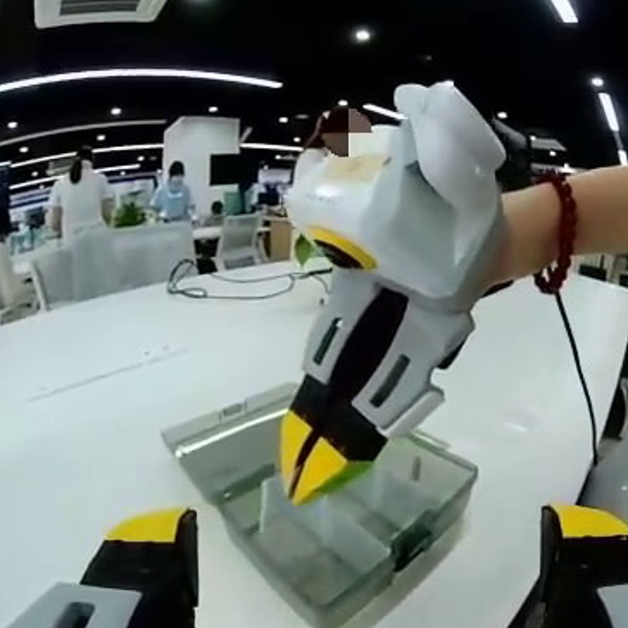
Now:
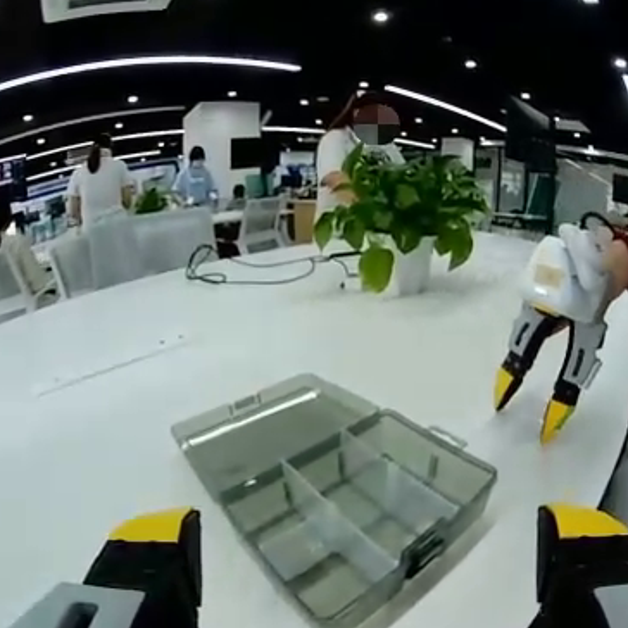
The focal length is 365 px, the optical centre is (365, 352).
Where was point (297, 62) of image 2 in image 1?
[279, 79]
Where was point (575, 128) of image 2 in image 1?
[550, 147]
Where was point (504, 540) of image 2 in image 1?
[488, 535]
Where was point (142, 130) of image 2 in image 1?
[123, 143]
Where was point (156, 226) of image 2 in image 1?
[136, 240]
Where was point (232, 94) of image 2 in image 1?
[213, 109]
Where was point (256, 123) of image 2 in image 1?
[235, 139]
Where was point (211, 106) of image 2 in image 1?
[192, 120]
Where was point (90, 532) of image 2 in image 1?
[82, 534]
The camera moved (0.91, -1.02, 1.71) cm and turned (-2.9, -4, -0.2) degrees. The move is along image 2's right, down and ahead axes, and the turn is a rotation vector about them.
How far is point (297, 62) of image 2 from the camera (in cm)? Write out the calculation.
In image 1: (279, 79)
Lens distortion: too large to triangulate
Depth by eye ≈ 357.2 cm
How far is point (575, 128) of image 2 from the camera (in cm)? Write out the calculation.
In image 1: (550, 147)
Lens distortion: too large to triangulate
Depth by eye ≈ 427.6 cm
